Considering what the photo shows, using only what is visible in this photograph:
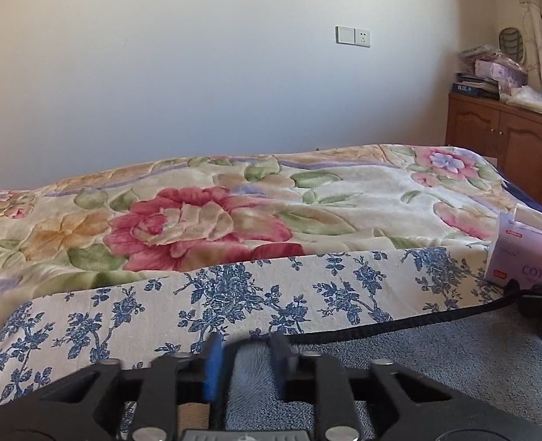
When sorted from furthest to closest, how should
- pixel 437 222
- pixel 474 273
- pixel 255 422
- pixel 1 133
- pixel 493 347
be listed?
pixel 1 133
pixel 437 222
pixel 474 273
pixel 493 347
pixel 255 422

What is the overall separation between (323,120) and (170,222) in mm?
1191

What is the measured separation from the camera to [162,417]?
5.9cm

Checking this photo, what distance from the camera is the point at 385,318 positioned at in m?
0.25

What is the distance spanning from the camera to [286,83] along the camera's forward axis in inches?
54.68

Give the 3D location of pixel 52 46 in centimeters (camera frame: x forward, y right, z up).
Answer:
(106.9, -94.7, 83.1)

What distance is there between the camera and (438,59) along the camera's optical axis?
1435 millimetres

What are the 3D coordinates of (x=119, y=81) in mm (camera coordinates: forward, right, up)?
(1229, -643, 632)

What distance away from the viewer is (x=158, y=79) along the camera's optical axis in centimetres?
126.9

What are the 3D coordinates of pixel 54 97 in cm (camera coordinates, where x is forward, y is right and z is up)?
(117.3, -96.0, 60.1)

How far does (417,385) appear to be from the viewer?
0.08m

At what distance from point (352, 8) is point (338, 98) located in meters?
0.48

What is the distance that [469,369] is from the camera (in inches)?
7.19

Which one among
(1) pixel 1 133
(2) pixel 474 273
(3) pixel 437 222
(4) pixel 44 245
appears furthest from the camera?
(1) pixel 1 133

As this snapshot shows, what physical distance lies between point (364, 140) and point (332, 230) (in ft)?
4.10

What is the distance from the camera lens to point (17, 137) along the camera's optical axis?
1.19 meters

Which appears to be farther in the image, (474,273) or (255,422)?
(474,273)

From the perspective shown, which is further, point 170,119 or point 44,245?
point 170,119

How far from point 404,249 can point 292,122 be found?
4.020 feet

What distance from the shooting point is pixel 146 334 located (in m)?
0.23

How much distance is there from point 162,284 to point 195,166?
0.42 m

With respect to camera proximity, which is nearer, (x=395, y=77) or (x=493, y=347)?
(x=493, y=347)

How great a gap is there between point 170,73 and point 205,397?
143.5 cm
